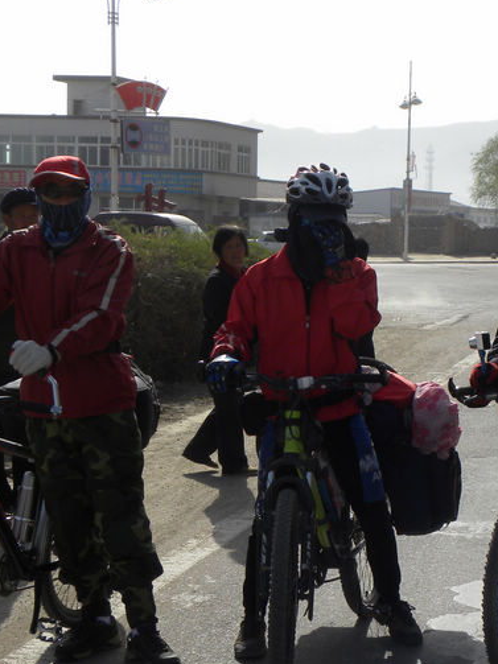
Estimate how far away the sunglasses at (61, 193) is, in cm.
450.0
